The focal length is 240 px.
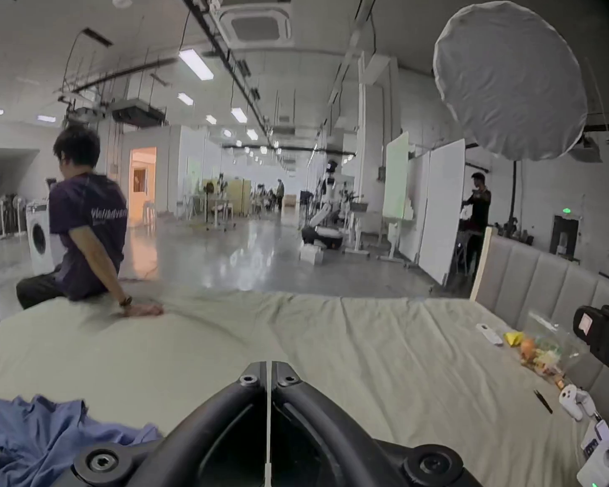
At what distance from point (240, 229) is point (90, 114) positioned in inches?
228.32

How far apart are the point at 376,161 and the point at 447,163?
10.314ft

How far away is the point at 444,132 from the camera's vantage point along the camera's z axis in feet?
19.462

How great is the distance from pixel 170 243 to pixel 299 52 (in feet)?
18.783

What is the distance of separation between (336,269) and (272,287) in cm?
108.4

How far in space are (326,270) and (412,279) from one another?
3.912 feet

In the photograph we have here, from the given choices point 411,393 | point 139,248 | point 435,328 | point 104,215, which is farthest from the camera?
point 139,248

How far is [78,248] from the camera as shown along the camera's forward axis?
1.782 feet

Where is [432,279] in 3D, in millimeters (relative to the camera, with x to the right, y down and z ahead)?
(1785, 465, 3025)

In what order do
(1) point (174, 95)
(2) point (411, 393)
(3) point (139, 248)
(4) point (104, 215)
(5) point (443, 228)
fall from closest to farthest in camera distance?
(2) point (411, 393), (4) point (104, 215), (5) point (443, 228), (3) point (139, 248), (1) point (174, 95)

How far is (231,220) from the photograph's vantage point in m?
6.397

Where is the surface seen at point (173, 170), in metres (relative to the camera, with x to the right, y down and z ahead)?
(-3.726, -2.184, 6.014)

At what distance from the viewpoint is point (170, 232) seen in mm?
4584

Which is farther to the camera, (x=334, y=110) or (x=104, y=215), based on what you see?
(x=334, y=110)

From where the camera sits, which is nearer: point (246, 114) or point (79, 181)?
point (79, 181)

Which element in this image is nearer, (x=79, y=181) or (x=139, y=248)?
(x=79, y=181)

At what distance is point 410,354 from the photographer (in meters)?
0.615

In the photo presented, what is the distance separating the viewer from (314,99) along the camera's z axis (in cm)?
670.0

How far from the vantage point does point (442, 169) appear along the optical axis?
9.075 feet

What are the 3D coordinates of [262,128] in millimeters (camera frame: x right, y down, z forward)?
(-1221, -3628, 6921)

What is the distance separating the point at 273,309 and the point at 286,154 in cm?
680.9

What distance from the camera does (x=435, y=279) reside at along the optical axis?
2.751 m

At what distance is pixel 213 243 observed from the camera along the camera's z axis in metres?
3.916
